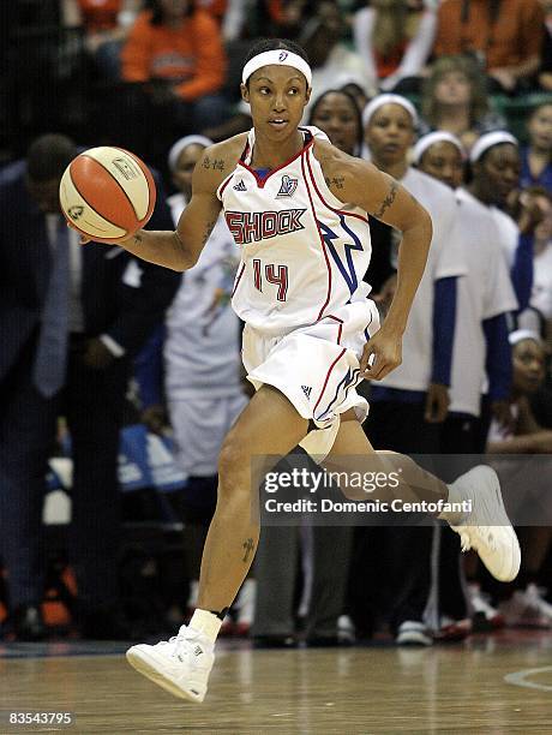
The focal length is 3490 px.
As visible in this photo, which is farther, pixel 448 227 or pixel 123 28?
pixel 123 28

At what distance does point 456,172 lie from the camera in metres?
17.9

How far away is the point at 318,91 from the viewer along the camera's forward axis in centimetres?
2247

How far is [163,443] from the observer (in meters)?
19.4

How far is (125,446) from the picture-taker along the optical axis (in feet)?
63.0

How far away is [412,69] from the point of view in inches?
938

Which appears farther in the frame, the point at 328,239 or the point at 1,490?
the point at 1,490

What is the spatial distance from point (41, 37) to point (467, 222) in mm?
9206

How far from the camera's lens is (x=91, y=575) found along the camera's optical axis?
17.3 meters

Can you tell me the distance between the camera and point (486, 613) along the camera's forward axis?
18.4 m

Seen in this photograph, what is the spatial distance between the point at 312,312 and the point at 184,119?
12.2 metres

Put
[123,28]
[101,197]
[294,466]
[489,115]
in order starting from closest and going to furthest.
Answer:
[101,197]
[294,466]
[489,115]
[123,28]

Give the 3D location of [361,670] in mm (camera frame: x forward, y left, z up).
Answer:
(14281, -351, -1241)

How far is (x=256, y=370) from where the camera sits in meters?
11.5

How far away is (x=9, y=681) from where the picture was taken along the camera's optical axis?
13.5 meters

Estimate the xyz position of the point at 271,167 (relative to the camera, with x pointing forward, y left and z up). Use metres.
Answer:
(11.73, 0.01, 0.67)

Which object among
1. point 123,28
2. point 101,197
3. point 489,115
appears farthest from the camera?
point 123,28

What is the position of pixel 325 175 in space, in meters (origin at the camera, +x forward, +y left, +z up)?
(11.65, -0.17, 0.64)

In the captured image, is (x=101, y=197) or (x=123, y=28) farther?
(x=123, y=28)

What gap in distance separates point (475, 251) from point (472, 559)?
95.0 inches

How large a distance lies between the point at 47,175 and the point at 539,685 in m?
4.87

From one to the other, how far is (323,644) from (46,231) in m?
2.52

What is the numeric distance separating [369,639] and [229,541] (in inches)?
253
